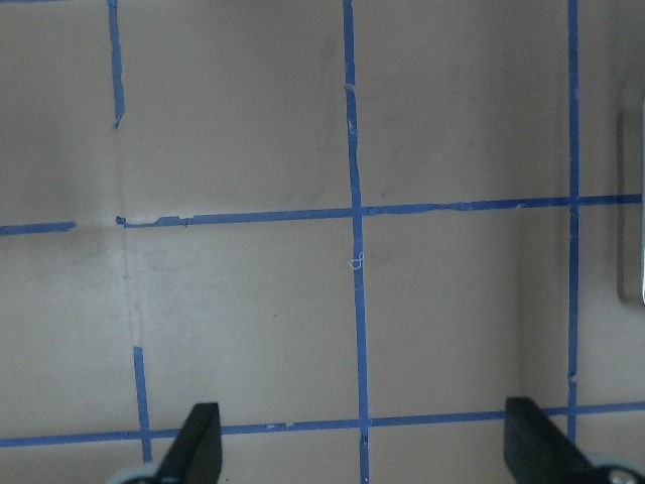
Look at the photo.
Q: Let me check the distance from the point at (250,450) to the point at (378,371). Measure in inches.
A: 6.7 in
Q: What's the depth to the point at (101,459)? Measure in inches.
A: 20.7 in
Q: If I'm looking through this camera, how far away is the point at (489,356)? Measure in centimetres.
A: 52.4 cm
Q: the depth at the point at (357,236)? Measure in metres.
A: 0.508 m
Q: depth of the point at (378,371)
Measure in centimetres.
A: 52.3 cm
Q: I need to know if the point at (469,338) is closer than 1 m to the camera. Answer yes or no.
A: yes
